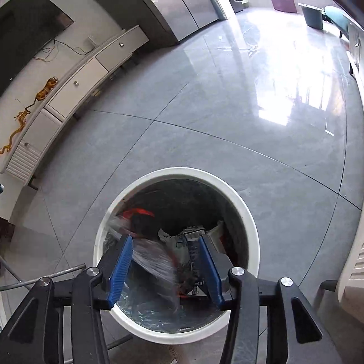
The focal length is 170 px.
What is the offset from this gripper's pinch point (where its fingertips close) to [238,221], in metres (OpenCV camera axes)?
(0.082, 0.001, 0.076)

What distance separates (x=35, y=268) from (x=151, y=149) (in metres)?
1.056

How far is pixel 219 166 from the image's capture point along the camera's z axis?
1.774 feet

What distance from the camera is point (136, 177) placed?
66.0 cm

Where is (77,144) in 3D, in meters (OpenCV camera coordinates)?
(-0.749, -0.292, 1.071)

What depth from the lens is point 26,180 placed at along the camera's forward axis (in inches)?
39.74

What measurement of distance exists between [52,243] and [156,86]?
3.710 feet

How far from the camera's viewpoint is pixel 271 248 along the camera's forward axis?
375 millimetres

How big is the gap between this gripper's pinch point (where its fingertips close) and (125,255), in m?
0.039

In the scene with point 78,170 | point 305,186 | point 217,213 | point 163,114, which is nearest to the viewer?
point 217,213

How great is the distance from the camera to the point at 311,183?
0.398 meters

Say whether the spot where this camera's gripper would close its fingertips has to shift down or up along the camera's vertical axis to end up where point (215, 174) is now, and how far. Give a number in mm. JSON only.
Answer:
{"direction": "up", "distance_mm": 69}

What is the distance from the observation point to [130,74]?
130.6 centimetres

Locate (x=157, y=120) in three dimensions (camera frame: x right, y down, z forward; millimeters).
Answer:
(-110, -296, 781)

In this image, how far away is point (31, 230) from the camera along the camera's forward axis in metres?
0.898

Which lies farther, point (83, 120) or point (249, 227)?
point (83, 120)

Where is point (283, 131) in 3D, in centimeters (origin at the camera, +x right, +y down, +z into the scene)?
(35.4, -17.8, 50.3)

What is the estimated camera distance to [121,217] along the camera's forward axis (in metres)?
0.279

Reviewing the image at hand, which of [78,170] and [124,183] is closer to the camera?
[124,183]

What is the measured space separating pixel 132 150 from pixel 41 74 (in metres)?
1.344

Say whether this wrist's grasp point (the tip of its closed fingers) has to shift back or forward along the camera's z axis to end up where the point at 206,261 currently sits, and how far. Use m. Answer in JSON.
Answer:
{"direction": "back", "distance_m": 0.034}

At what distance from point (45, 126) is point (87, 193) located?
0.852m

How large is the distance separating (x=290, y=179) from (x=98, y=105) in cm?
144.2

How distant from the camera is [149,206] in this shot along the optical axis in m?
0.300

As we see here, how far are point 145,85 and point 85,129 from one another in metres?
0.560

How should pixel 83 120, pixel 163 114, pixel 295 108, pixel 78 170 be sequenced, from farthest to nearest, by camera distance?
pixel 83 120 → pixel 78 170 → pixel 163 114 → pixel 295 108

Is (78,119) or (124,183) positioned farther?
(78,119)
